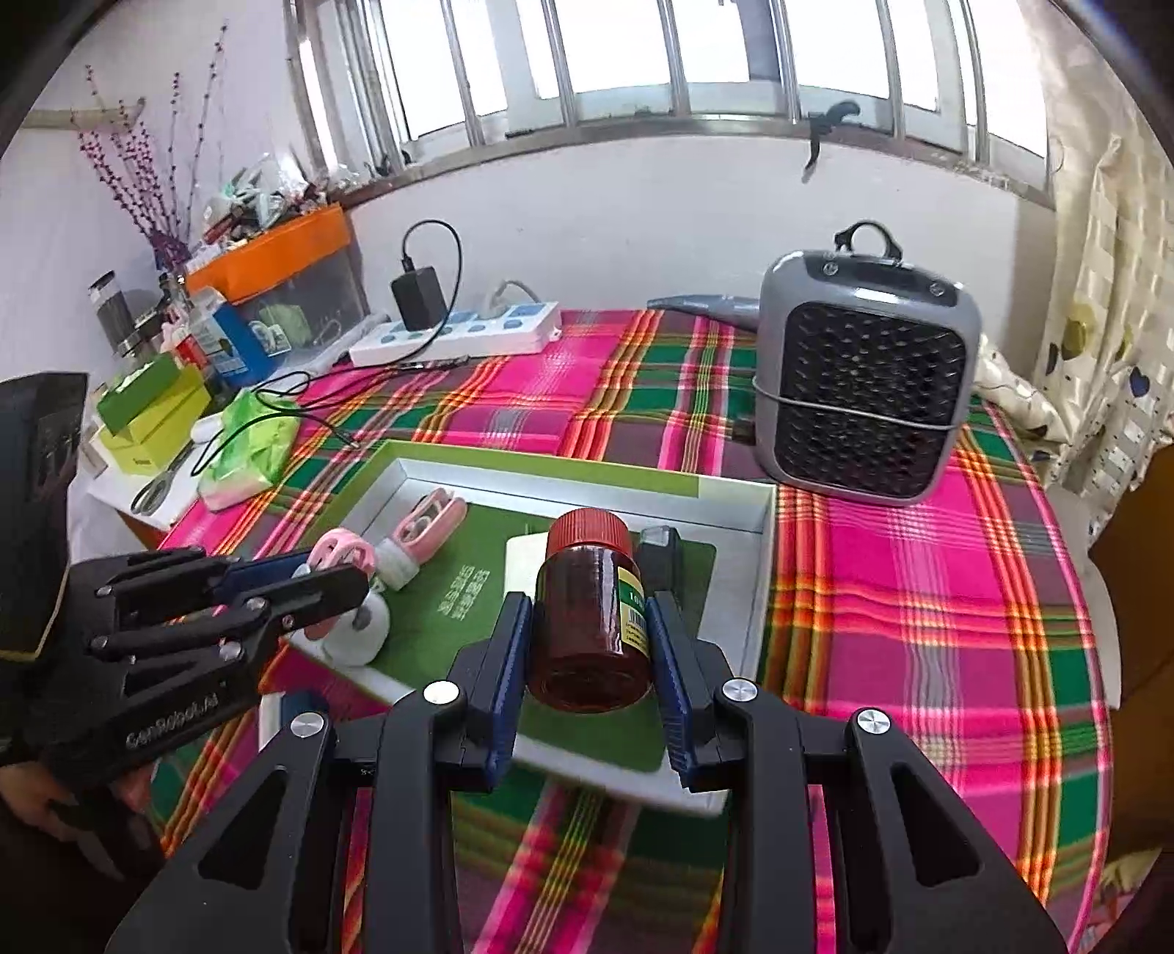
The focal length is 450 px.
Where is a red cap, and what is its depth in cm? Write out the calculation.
Location: (590, 531)
Edge pixels: (549, 532), (629, 533)
Apparent span = √((629 - 549)² + (533 - 532)²) = 80 px
Real span ≈ 2.4 cm
Depth = focal length · real span / apparent span = 450 · 2.4 / 80 = 13.5 cm
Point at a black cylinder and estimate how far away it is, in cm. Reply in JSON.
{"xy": [659, 558], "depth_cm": 19.1}
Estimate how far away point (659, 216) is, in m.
0.49
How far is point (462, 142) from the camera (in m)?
0.55
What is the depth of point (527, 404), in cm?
34.8
